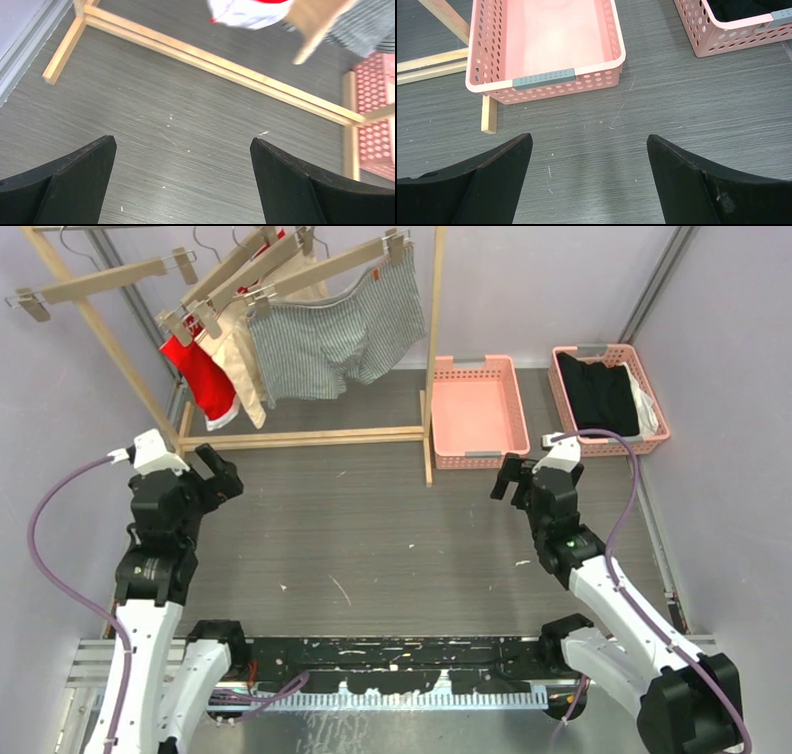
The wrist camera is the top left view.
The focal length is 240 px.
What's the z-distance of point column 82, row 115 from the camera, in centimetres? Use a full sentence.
From where the picture was taken, point column 82, row 115 is about 36.4 centimetres away.
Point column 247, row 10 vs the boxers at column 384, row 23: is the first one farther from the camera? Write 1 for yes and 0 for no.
0
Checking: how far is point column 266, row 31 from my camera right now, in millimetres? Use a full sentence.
The camera is separated from point column 266, row 31 by 566 millimetres.
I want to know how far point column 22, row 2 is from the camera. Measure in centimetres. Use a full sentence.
The estimated depth of point column 22, row 2 from the camera is 39.2 centimetres.
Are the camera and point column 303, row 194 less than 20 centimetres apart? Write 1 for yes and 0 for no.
1
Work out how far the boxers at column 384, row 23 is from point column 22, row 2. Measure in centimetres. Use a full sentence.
Measured in 3D, the distance from the boxers at column 384, row 23 to point column 22, row 2 is 53.5 centimetres.
